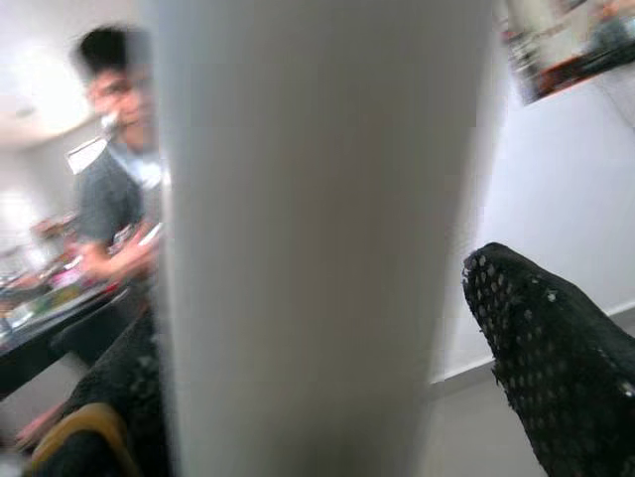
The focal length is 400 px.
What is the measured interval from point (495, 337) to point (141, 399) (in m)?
0.068

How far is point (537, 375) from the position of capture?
0.071m

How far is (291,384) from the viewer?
2.15 inches

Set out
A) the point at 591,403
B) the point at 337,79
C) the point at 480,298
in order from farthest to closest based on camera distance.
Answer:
the point at 480,298
the point at 591,403
the point at 337,79

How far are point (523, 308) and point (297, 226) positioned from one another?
53 mm

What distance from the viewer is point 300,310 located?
0.050 meters

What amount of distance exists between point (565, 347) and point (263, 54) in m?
0.064

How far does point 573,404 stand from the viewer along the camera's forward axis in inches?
2.45

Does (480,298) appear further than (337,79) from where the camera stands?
Yes

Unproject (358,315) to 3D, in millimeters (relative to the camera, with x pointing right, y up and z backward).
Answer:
(5, -10, -49)

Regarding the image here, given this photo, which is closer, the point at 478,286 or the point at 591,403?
the point at 591,403

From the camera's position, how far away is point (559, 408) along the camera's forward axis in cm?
6.5

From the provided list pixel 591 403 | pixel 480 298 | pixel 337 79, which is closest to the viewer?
pixel 337 79

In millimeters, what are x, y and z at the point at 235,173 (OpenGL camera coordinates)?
(-9, 7, -44)

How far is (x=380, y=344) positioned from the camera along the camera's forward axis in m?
0.052

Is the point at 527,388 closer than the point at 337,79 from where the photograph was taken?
No

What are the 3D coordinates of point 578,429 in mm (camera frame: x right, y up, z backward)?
(39, -30, -61)

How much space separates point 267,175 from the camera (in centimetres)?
4.4

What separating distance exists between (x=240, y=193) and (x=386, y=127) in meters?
0.017

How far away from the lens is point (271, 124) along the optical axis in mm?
42

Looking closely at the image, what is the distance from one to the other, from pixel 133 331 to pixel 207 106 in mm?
47

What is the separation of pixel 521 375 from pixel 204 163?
0.068 metres

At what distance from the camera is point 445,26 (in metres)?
0.037
